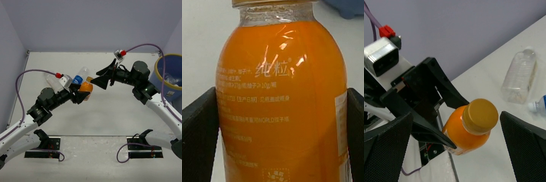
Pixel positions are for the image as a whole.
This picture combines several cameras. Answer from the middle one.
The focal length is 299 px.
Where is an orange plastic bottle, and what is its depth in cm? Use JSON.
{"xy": [281, 118], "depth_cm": 11.4}
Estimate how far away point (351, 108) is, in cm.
12.5
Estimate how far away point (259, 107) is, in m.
0.115
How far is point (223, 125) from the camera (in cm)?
12.8
